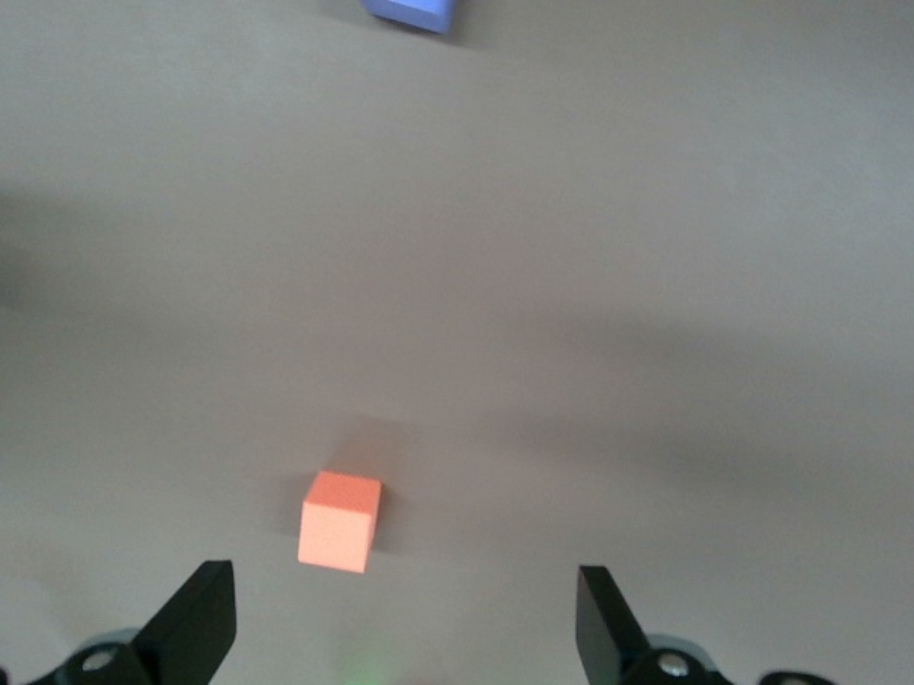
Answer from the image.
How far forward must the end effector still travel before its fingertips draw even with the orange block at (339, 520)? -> 338 millimeters
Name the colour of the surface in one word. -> Grey
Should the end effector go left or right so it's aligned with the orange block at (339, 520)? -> Left
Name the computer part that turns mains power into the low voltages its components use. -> The power supply unit
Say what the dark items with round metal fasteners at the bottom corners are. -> They are the fingers of a gripper.
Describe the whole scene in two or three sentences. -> Two small blocks, one orange and one blue, rest on a plain grey surface, with the blue one cut off by the top edge of the photo. Two black gripper fingers reach in from the bottom corners. Soft shadows fall across the surface, and there is a faint green glow near the bottom.
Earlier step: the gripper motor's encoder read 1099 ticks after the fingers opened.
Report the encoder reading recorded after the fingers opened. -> The encoder read 1099 ticks.
